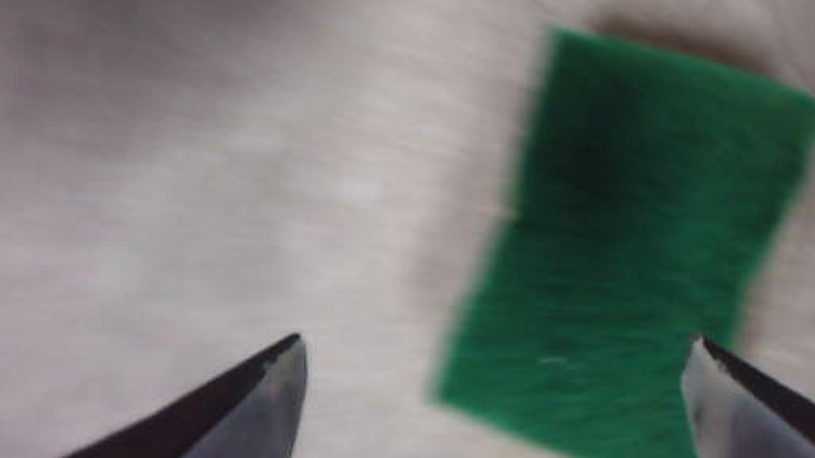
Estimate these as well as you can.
- How deep is the sponge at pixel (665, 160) relative to the fingertips, in the gripper's pointing direction in cm? Leave out the unit.
= 5.2
- Please report the up or down distance, in the wrist camera image, between the gripper's pointing line and the sponge. Use cm.
= up: 2.1
- how far is the sponge off the gripper centerline, left or right in cm?
= right: 4.1
